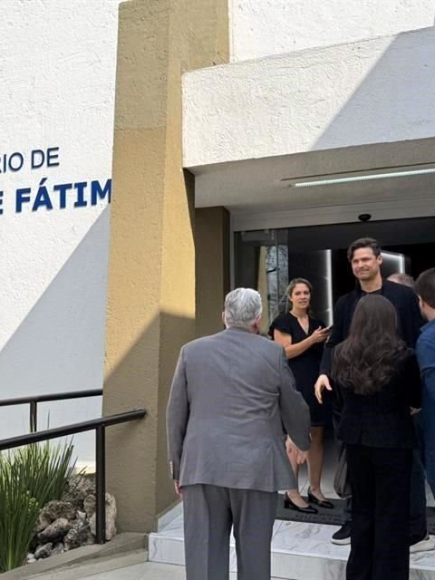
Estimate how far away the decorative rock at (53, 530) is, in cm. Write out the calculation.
Edge pixels: (39, 541), (70, 521)
Physical span ~ 24.0 cm
Apparent span = sqrt((70 - 39)**2 + (541 - 521)**2) = 37 px
Focal length ~ 650 px
Distance from the camera = focal length * physical span / apparent span = 650 * 24.0 / 37 = 421.6 cm
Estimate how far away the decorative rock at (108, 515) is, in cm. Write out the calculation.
Edge pixels: (105, 493), (111, 539)
Physical span ~ 30.8 cm
Apparent span = sqrt((111 - 105)**2 + (539 - 493)**2) = 46 px
Distance from the camera = focal length * physical span / apparent span = 650 * 30.8 / 46 = 435.2 cm
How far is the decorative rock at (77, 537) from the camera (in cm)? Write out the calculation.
Edge pixels: (63, 538), (94, 538)
Physical span ~ 20.2 cm
Apparent span = 94 - 63 = 31 px
Distance from the camera = focal length * physical span / apparent span = 650 * 20.2 / 31 = 423.5 cm
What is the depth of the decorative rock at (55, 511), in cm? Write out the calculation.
Edge pixels: (39, 515), (76, 508)
Physical span ~ 26.0 cm
Apparent span = sqrt((76 - 39)**2 + (515 - 508)**2) = 38 px
Distance from the camera = focal length * physical span / apparent span = 650 * 26.0 / 38 = 444.7 cm
